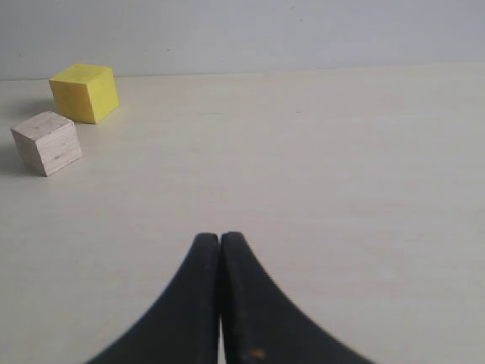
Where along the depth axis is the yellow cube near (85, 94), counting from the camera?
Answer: 0.55 m.
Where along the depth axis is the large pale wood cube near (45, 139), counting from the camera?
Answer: 0.46 m.
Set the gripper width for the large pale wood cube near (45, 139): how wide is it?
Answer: It measures about 0.07 m.
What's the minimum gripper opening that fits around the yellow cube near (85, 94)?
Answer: Something like 0.08 m.
